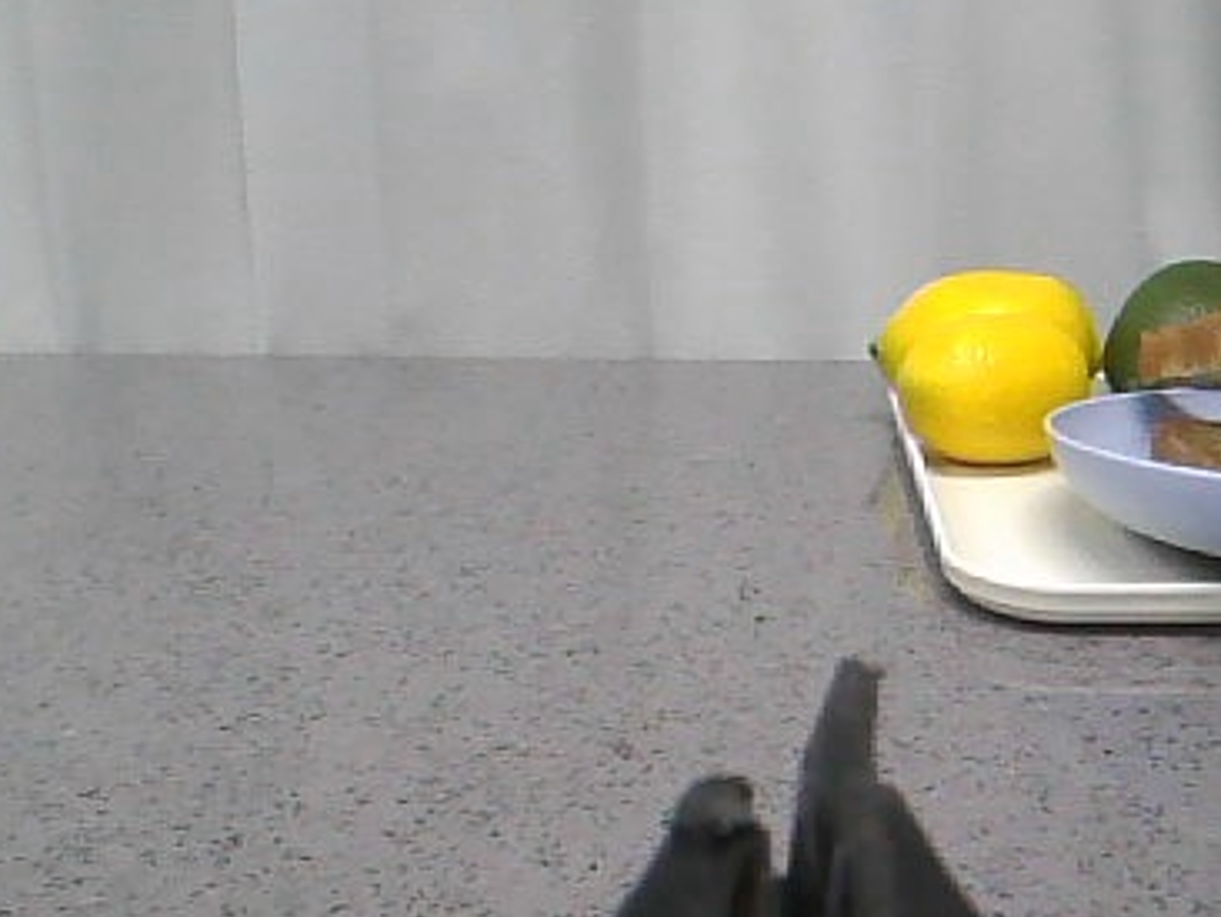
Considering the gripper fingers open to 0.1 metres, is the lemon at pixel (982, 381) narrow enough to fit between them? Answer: Yep
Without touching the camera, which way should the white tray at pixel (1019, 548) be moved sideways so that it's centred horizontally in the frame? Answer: Left
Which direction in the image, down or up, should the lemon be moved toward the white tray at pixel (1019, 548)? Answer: Down
